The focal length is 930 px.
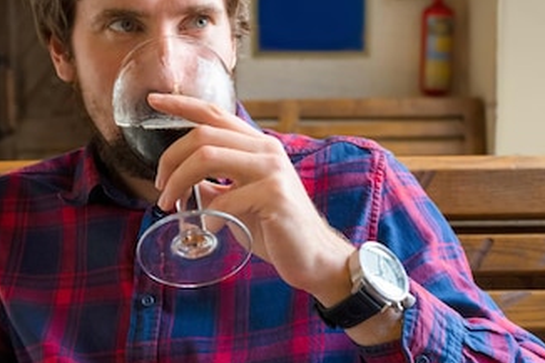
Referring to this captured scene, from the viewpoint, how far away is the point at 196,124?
800 mm

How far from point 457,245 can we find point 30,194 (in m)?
0.50

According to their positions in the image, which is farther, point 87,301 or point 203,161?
point 87,301

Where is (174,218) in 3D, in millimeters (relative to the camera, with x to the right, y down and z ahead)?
(-87, 33, 819)

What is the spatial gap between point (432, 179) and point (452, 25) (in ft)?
6.92

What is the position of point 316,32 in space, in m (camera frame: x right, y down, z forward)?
(0.16, -0.53, 3.28)

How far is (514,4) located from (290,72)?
862 mm

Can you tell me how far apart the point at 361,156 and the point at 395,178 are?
4 cm

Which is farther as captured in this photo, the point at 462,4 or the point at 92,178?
the point at 462,4

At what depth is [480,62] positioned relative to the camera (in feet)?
9.99

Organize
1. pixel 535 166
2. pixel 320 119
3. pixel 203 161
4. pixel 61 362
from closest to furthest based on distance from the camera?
1. pixel 203 161
2. pixel 61 362
3. pixel 535 166
4. pixel 320 119

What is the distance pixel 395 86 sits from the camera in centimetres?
330

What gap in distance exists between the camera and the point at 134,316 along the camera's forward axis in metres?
0.99

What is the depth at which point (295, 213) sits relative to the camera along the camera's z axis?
31.1 inches

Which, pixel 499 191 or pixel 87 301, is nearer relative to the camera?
pixel 87 301

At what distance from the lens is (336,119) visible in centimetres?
303

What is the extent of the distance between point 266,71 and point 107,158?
7.47 feet

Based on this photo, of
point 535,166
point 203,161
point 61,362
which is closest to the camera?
point 203,161

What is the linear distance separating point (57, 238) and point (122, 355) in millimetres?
165

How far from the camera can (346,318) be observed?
80cm

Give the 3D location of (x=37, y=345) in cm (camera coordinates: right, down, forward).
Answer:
(-26, 18, 102)

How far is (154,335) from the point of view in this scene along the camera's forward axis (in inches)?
38.3

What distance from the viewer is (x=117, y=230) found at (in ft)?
3.44
